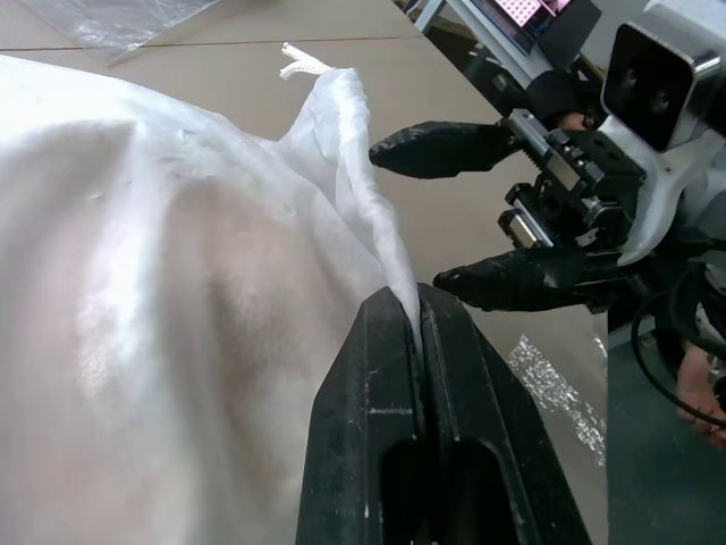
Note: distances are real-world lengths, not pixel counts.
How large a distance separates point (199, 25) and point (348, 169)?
0.969ft

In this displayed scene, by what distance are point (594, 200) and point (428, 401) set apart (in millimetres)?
131

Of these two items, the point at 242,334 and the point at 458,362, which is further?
the point at 242,334

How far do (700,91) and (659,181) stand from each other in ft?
0.13

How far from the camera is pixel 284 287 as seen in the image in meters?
0.10

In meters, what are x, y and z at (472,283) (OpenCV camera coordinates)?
(0.037, 0.003, 0.152)

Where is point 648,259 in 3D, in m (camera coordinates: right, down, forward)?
(0.127, -0.007, 0.198)

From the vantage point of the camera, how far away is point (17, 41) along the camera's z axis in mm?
229

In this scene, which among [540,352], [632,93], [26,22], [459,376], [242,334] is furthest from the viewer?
[540,352]

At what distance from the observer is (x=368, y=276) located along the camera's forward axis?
0.11 meters

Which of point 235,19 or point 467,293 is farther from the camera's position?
point 235,19

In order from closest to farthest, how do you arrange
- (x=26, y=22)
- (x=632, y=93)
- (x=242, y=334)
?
1. (x=242, y=334)
2. (x=632, y=93)
3. (x=26, y=22)

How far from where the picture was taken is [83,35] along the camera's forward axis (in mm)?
257

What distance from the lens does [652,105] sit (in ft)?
0.49

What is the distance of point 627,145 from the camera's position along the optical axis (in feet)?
0.58

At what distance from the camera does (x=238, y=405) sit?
0.09m

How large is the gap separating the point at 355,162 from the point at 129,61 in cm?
23.3

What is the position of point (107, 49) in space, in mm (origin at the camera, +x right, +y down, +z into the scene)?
(-152, -134, 263)

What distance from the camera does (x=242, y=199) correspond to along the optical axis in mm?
108

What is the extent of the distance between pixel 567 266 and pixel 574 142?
5.4cm

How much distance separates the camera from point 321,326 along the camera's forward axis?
101mm

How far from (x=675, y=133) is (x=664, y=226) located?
0.04m

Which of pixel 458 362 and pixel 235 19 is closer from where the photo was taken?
pixel 458 362
